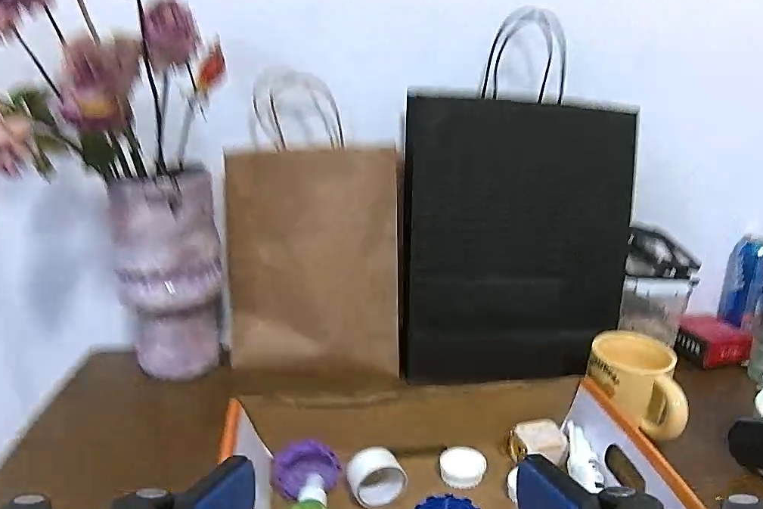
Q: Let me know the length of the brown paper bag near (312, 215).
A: Around 354 millimeters, longest side.
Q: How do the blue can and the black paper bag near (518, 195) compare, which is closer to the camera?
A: The black paper bag is the nearer one.
